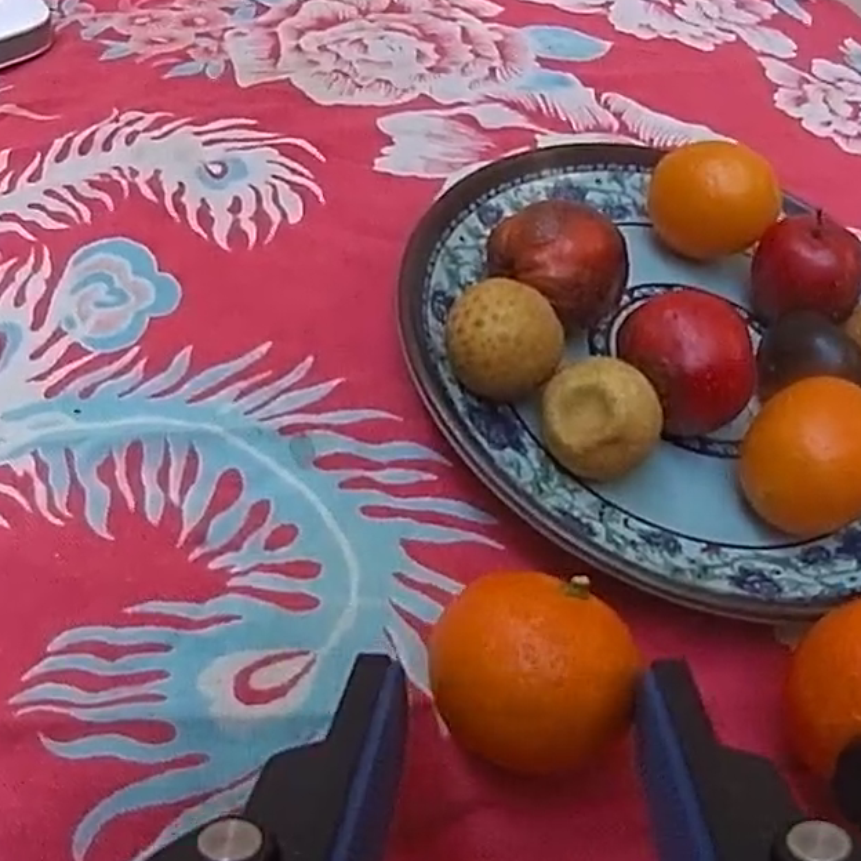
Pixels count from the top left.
Suppose the picture is reflected across a vertical line. Would the red apple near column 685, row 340 then sit to the left or right of the yellow fruit near column 500, row 334?

left

If I crop a thin strip at a time from the left side, which of the yellow fruit near column 500, row 334 or the red apple stays in the picture longer?

the red apple

To push the red floral cloth near column 48, row 476 off the nearer of the photo's left and right edges, which side of it do I poke, left or right?

right

